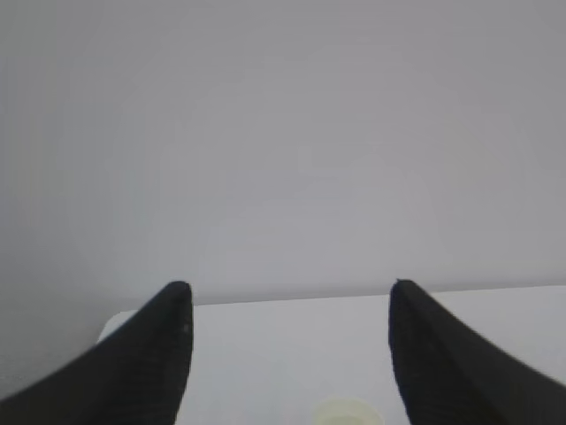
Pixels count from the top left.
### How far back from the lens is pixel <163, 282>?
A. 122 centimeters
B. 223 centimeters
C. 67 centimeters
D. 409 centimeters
C. 67 centimeters

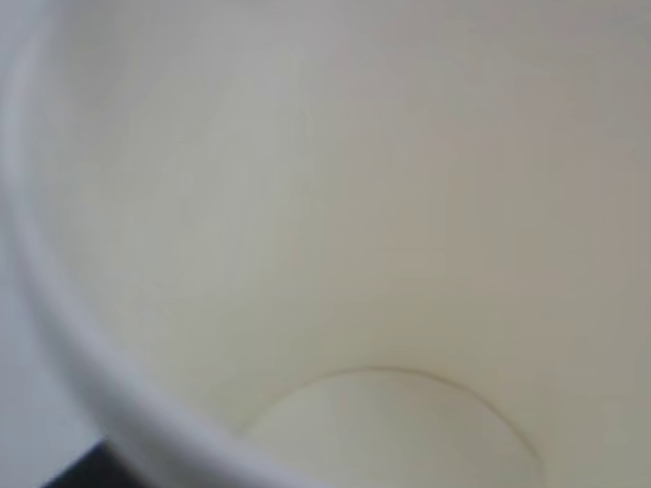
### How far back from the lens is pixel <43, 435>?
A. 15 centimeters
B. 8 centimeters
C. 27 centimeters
C. 27 centimeters

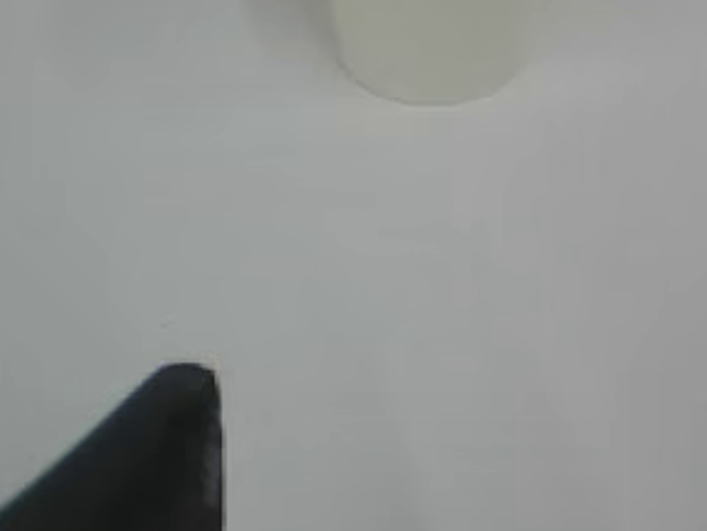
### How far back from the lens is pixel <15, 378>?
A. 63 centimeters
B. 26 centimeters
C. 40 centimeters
B. 26 centimeters

